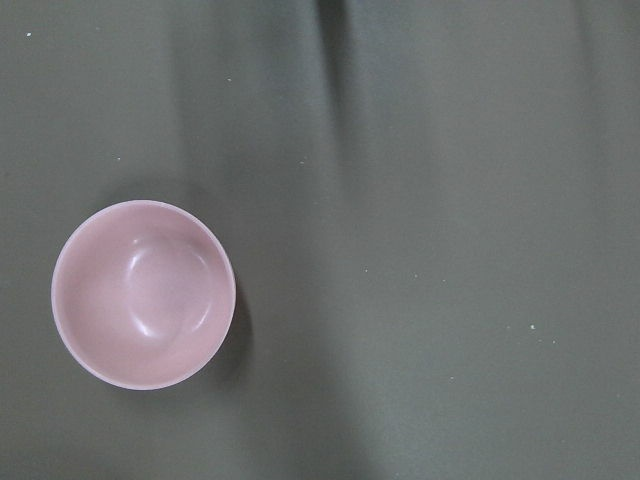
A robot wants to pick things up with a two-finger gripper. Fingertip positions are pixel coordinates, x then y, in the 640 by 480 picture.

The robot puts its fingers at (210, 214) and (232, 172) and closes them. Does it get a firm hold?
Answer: No

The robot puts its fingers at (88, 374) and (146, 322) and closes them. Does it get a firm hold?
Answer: Yes

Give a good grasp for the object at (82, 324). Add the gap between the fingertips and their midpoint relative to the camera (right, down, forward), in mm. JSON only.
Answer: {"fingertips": [[134, 192], [150, 257]], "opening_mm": 53, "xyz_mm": [-140, -11, 362]}

